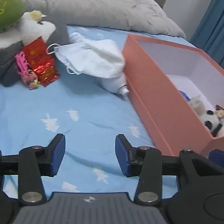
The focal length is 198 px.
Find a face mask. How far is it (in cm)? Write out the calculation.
Position in the image: (94, 56)
Endpoints: (55, 55), (124, 60)
Apparent span = √((124 - 55)² + (60 - 55)²) = 69 px
True span ≈ 15.3 cm
Distance from the camera = focal length · true span / apparent span = 198 · 15.3 / 69 = 43.9 cm
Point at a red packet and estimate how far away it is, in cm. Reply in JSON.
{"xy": [40, 60], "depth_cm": 40.9}
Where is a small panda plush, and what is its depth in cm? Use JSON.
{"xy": [209, 118], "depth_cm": 38.8}
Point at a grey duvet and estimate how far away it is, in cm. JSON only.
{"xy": [99, 4], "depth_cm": 67.8}
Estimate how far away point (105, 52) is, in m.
0.44
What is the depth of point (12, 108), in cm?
34.2
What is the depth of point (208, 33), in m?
2.07
